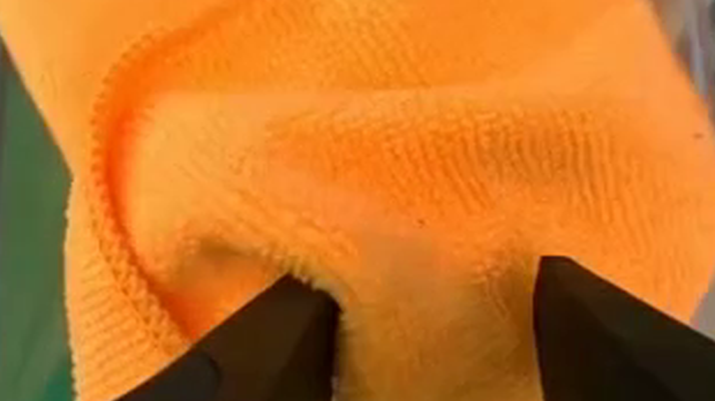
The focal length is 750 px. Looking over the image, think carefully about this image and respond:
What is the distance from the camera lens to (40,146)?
26.7cm

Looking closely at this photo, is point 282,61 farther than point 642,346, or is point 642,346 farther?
point 282,61

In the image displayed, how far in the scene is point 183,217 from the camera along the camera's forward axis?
0.101 m

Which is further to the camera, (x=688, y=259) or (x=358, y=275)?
(x=688, y=259)

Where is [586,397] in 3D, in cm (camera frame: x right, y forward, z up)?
(2.6, 8.5, -2.2)

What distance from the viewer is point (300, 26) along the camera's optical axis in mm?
115

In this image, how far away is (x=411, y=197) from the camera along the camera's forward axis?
106 millimetres

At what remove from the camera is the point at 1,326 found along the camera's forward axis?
0.847 ft

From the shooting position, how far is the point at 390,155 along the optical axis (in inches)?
4.12

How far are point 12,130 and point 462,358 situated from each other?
0.219 m

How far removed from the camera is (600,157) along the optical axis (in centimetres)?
11.1

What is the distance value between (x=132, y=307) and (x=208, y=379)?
40 mm

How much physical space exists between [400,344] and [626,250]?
0.040 metres

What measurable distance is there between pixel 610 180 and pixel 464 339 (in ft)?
0.106

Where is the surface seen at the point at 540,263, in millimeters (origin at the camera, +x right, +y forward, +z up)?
(25, 104, -9)

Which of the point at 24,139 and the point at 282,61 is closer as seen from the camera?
the point at 282,61

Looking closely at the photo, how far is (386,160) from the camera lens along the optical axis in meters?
0.105

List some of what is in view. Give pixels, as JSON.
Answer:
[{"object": "orange towel", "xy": [363, 86]}]
